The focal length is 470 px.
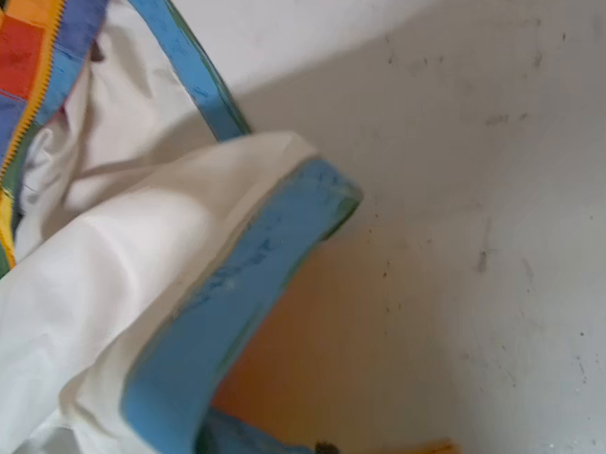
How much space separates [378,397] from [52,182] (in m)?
0.276

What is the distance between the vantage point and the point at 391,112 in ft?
0.745

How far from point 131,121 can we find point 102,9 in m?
0.082

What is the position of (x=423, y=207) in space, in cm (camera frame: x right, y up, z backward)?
(5.7, 0.9, -21.8)

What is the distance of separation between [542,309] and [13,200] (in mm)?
354

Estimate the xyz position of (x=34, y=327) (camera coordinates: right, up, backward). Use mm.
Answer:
(-131, -46, -232)

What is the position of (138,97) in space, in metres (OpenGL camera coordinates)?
(-0.116, 0.087, -0.328)

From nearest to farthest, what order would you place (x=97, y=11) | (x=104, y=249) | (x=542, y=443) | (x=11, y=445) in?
(x=542, y=443) → (x=104, y=249) → (x=11, y=445) → (x=97, y=11)

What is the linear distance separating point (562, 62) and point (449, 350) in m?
0.124

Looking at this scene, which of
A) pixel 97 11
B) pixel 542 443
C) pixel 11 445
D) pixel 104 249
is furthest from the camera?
pixel 97 11

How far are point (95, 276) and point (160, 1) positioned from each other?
195mm

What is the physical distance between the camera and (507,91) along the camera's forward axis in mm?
198

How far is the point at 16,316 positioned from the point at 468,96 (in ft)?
0.788

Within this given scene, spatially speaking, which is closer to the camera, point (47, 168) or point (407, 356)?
point (407, 356)

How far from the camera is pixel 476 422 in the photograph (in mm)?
205

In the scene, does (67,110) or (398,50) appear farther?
(67,110)

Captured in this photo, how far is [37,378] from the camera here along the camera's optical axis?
0.234 meters

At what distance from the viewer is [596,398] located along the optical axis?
0.592 feet

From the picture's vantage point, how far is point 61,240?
0.741 ft

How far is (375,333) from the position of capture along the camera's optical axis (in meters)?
0.231

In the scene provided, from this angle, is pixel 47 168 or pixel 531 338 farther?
pixel 47 168

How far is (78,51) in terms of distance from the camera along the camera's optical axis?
1.093 feet

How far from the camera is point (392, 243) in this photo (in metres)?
0.226
